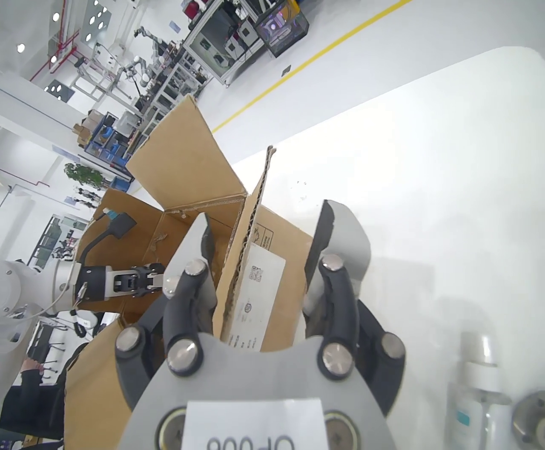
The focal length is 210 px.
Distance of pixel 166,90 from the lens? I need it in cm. about 429.4 cm
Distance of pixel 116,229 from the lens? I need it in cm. about 34.1 cm
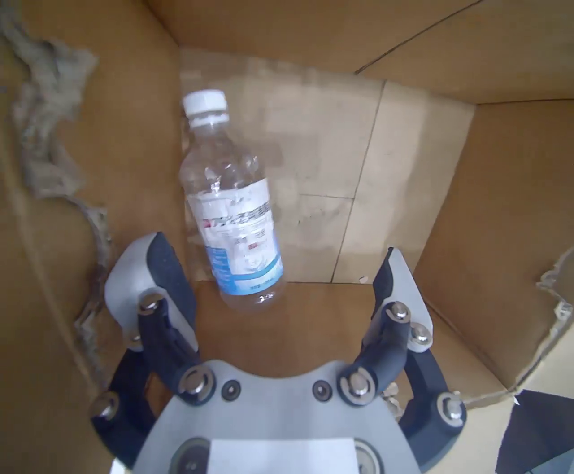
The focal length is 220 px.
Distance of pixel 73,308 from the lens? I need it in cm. about 8.3 cm
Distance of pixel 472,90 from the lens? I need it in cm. about 17.5 cm
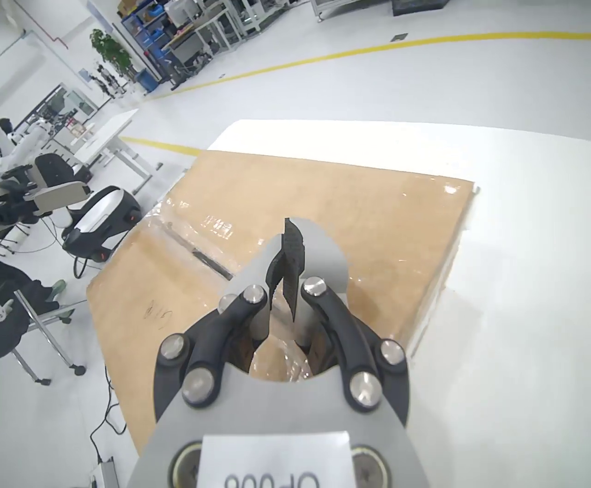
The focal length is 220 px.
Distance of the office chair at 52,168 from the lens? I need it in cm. about 27.3 cm
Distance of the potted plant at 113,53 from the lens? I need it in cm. about 459.8 cm
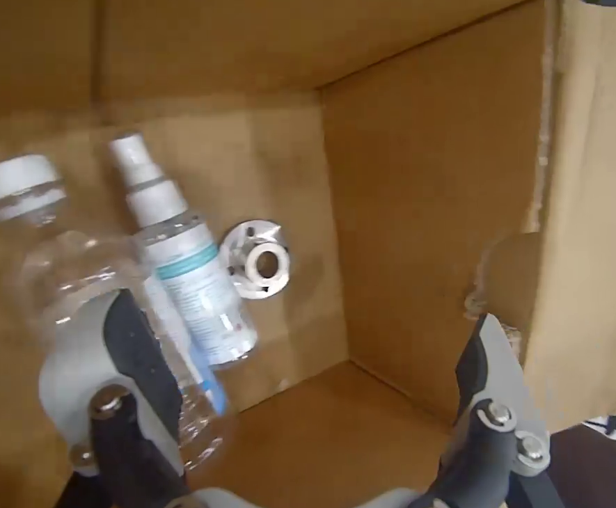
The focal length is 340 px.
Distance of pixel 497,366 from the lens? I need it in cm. about 9.2 cm
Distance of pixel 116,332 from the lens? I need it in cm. about 9.1 cm
